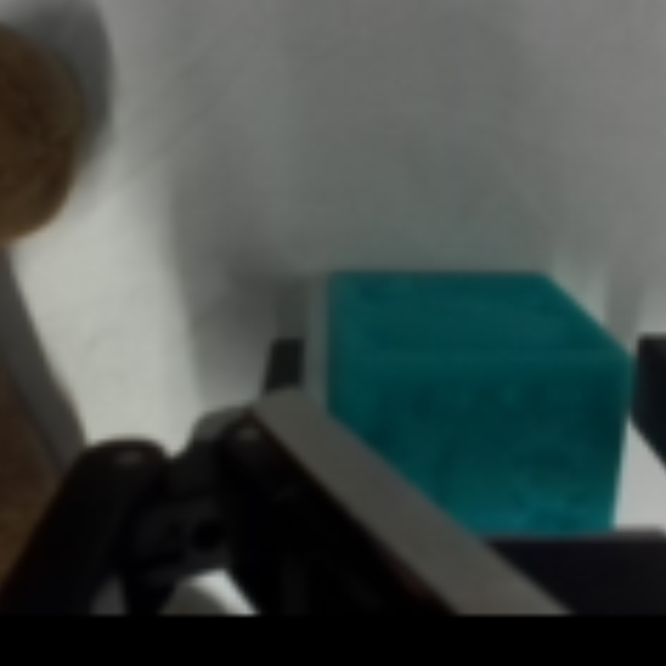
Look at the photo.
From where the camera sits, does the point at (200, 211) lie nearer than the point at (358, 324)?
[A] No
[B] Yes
[A]
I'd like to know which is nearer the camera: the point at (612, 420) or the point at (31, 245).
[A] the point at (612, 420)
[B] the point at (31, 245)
[A]
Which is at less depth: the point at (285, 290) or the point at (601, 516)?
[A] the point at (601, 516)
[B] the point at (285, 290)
[A]
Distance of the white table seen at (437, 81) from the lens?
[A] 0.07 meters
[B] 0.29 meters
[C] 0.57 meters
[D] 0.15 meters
[D]
